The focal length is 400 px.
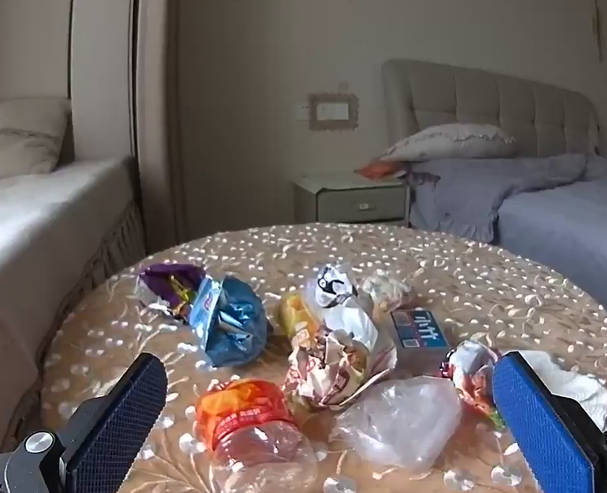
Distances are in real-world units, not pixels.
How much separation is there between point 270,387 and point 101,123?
54.26 inches

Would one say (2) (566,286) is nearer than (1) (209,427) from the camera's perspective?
No

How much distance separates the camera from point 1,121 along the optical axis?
114.8 centimetres

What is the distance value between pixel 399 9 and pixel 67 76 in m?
1.700

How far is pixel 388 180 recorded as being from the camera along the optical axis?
6.094 feet

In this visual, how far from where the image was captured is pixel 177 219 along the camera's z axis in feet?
4.593

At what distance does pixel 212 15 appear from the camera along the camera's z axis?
164.6 cm

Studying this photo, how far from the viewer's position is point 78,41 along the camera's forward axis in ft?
3.954

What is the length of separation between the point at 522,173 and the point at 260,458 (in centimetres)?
172.7

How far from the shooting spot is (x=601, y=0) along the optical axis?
221.2 cm

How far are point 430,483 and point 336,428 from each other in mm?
94

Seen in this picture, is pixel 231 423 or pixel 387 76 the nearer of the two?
pixel 231 423

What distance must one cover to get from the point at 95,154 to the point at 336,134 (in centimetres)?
120.1

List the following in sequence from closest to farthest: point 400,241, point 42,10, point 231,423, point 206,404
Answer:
point 231,423, point 206,404, point 400,241, point 42,10

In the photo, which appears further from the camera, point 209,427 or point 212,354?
point 212,354

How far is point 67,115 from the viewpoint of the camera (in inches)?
51.22

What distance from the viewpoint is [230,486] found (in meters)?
0.242

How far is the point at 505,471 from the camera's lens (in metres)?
0.240

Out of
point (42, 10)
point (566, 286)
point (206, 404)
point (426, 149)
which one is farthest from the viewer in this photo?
point (426, 149)

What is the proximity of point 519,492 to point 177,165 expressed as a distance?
1544 millimetres

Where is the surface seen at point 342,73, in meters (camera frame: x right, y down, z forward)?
(0.191, -0.898, 1.931)

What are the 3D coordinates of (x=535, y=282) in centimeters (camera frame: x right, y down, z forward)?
(36.7, 5.6, 55.8)

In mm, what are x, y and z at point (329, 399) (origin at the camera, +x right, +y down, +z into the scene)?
(19, 119, 296)
